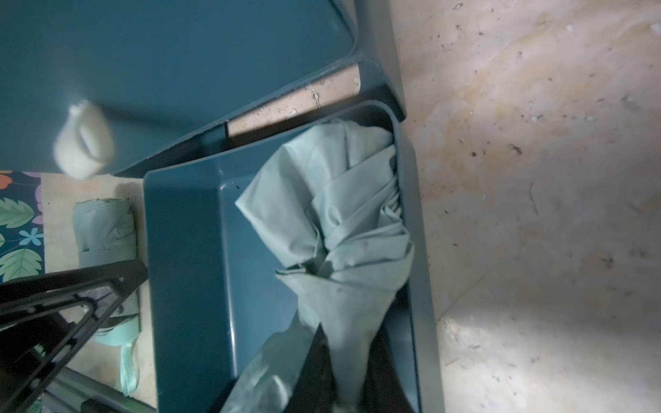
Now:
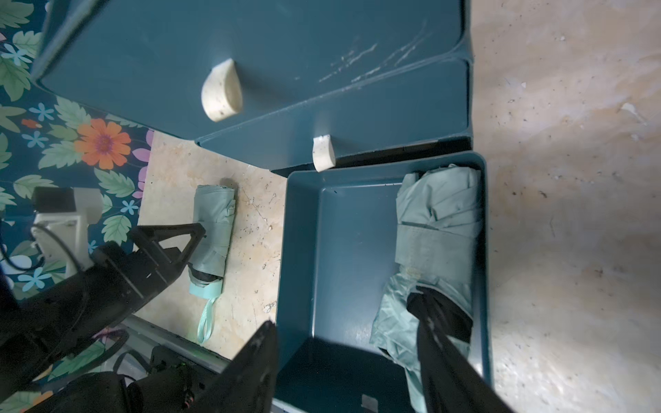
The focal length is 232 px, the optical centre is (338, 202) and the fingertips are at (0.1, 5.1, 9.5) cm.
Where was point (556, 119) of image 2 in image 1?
[528, 23]
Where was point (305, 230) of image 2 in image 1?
[200, 248]
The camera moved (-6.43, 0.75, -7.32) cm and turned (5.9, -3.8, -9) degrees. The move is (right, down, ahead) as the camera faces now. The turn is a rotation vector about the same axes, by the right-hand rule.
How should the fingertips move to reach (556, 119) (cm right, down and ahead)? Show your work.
Same point in image 1: (528, 23)
Lens distortion: small
Corrected for the turn = (528, 23) rotated by (-5.9, 3.8, 9) degrees = (566, 81)
Shift in y = 81 − 119 = -38 px
Pixels from centre = 81 − 202 = -121 px
Depth = (focal length × move down − pixels from centre × move ahead) / shift = (232 × 0.75 − (-121) × (-7.32)) / (-38) = (174 − 885.72) / (-38) = -711.72 / (-38) = 18.7 cm
Right of the camera ≈ 17.6 cm
Down from the camera ≈ -6.2 cm
From the fingertips = (right, down, depth) − fingertips = (17.6, -6.2, 18.7) − (0.1, 5.1, 9.5) = (17.5, -11.3, 9.2) cm
Between the fingers? no
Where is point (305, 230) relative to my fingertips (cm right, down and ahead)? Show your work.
Same point in image 1: (200, 248)
Lens distortion: small
Corrected for the turn = (200, 248) rotated by (-5.9, 3.8, 9) degrees = (210, 250)
Shift in x = 210 − 305 = -95 px
Pixels from centre = 210 − 338 = -128 px
Depth = (focal length × move right − pixels from centre × move ahead) / shift = (232 × (-6.43) − (-128) × (-7.32)) / (-95) = (-1491.76 − 936.96) / (-95) = -2428.72 / (-95) = 25.6 cm
Right of the camera ≈ -3.6 cm
Down from the camera ≈ 2.9 cm
From the fingertips = (right, down, depth) − fingertips = (-3.6, 2.9, 25.6) − (0.1, 5.1, 9.5) = (-3.7, -2.2, 16.1) cm
Between the fingers? no
